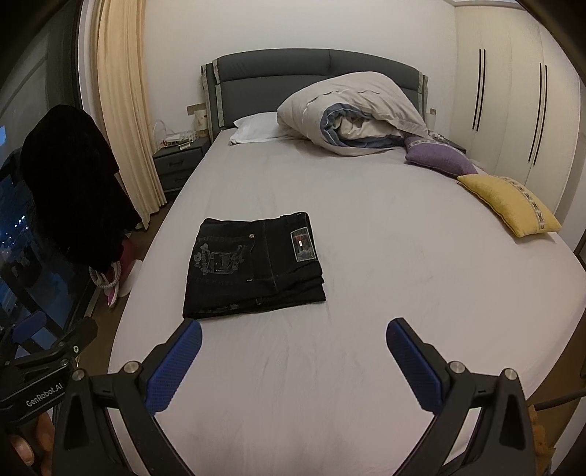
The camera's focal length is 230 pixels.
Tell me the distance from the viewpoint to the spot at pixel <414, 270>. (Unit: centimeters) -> 41.3
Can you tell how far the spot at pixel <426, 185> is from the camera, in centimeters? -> 69.5
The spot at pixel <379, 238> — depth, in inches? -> 19.3
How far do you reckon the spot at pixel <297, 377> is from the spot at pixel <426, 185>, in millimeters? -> 760
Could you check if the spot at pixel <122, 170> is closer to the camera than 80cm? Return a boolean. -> false
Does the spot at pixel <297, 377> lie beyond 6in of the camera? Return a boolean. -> true
